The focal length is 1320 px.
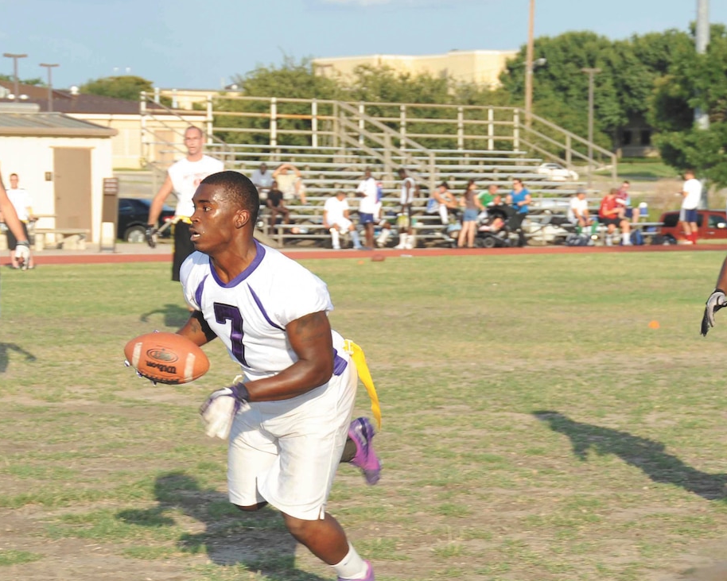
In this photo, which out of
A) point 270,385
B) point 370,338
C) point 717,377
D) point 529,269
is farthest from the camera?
point 529,269

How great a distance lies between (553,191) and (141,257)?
15572mm

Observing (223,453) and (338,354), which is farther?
(223,453)

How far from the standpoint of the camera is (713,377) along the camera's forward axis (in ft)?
34.9

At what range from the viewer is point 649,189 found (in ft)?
223

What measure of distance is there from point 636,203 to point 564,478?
162 ft

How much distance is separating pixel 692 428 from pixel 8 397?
4859 mm

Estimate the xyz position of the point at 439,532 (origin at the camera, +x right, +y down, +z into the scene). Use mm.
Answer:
(352, 1125, 6088)

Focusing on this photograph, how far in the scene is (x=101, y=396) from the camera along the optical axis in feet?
31.9

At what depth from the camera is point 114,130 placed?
3447 centimetres

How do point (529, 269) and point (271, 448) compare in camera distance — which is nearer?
point (271, 448)

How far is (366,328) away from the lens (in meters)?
13.9

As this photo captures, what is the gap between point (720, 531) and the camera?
20.0 ft

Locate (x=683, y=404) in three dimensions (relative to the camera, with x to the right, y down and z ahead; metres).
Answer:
(2.29, 0.82, 9.37)

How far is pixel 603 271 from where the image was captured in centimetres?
2315

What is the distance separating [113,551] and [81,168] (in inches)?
1143

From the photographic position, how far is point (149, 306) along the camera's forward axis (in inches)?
641

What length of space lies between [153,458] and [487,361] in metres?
4.56

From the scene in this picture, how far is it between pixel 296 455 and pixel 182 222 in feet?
24.9

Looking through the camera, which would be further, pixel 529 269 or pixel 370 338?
pixel 529 269

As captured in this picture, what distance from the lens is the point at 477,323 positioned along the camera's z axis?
14545mm

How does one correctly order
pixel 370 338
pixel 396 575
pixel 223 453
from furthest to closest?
1. pixel 370 338
2. pixel 223 453
3. pixel 396 575

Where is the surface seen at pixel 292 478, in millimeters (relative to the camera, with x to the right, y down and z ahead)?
(-257, 679, 4753)
